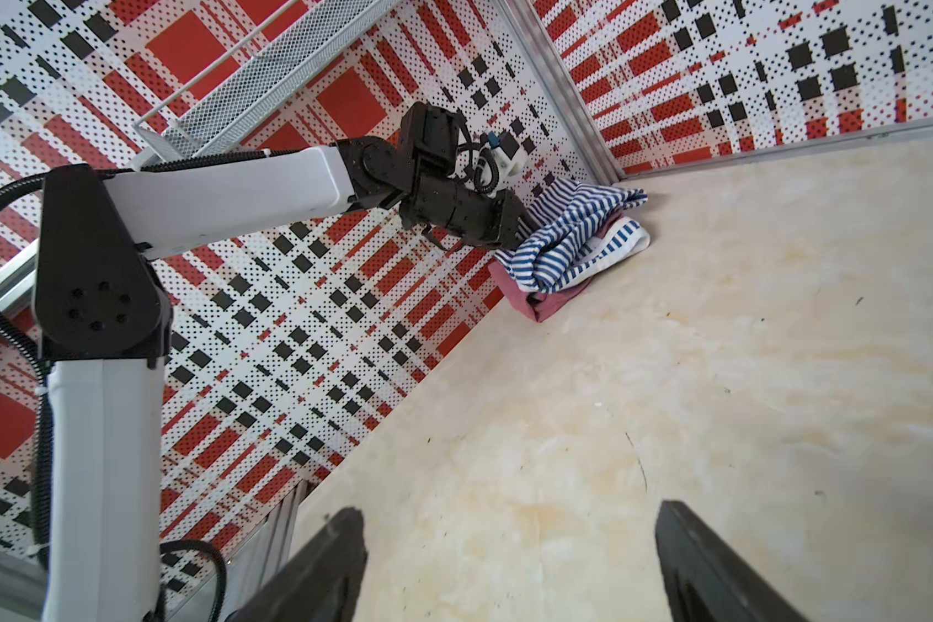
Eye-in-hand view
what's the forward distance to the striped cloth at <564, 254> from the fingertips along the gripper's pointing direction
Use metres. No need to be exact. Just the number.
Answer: 0.36
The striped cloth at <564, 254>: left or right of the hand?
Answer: right
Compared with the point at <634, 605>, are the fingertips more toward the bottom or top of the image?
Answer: top
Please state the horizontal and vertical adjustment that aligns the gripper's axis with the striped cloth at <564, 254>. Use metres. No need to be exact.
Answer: right by 0.07, down by 0.04
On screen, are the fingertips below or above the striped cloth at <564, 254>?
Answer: below
